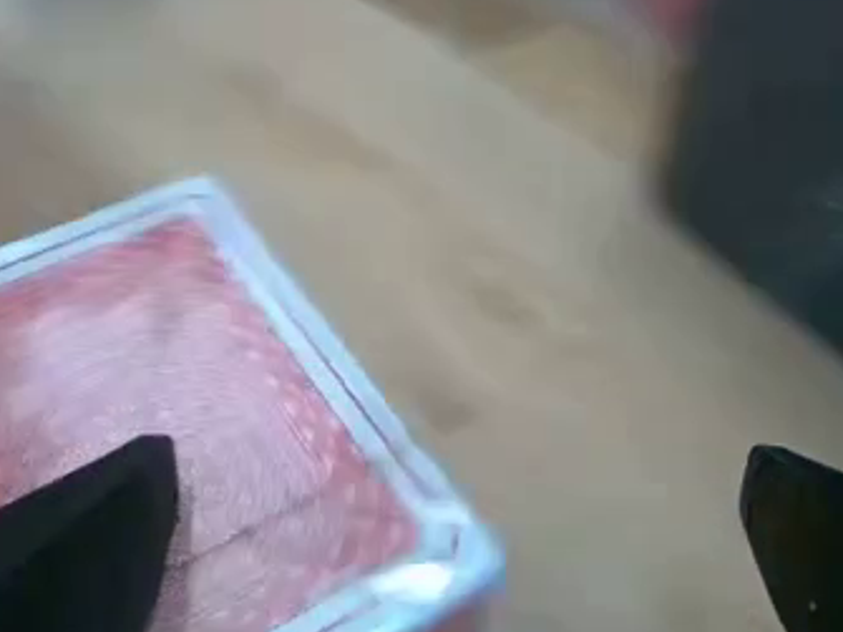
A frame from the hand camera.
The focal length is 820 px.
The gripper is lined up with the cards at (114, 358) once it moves 51 mm left and 9 mm up.
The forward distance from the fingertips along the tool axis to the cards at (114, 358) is 18 mm.
